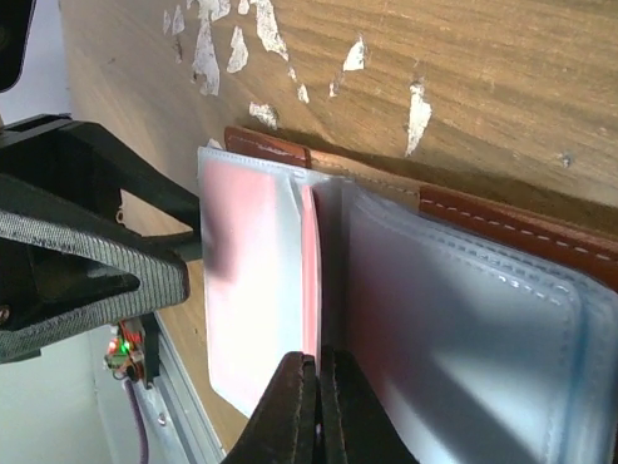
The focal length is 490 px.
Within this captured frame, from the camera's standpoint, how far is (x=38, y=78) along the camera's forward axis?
58.2cm

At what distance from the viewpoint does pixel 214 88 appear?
0.609ft

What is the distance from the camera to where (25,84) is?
22.86 inches

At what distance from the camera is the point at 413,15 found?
94mm

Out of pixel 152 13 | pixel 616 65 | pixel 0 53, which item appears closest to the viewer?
pixel 616 65

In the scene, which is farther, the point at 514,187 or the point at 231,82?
the point at 231,82

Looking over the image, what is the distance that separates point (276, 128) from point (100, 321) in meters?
0.087

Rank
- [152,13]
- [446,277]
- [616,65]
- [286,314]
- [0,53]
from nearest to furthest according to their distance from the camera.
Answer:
1. [616,65]
2. [446,277]
3. [286,314]
4. [0,53]
5. [152,13]

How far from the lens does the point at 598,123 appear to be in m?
0.068

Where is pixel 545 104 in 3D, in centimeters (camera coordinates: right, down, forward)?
(3.7, -2.0, 7.5)

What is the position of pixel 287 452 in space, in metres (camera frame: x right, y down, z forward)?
(-0.003, 0.027, 0.061)

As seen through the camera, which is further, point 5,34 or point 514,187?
point 5,34

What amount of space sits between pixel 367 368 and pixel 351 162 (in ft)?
0.160

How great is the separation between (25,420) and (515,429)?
41.29 inches

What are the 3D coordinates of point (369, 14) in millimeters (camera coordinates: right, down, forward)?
(13, -48, 105)

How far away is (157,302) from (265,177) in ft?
0.189

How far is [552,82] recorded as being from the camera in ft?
0.239

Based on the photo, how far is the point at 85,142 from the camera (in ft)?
0.626

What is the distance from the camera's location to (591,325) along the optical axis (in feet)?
0.223

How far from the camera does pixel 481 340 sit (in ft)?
0.276

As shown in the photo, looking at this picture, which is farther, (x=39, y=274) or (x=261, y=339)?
(x=39, y=274)
